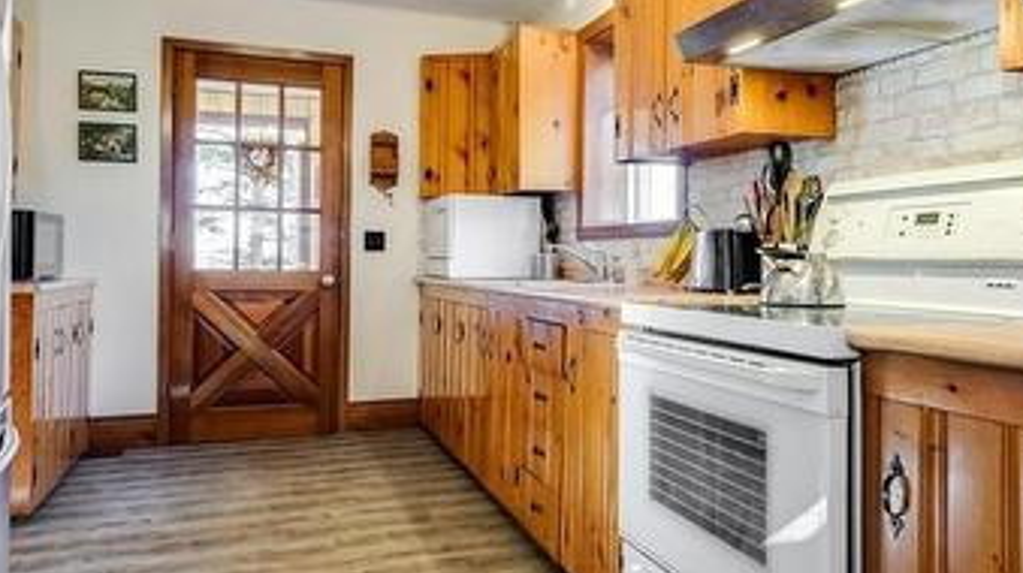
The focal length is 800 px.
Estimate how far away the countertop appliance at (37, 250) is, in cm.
324.0
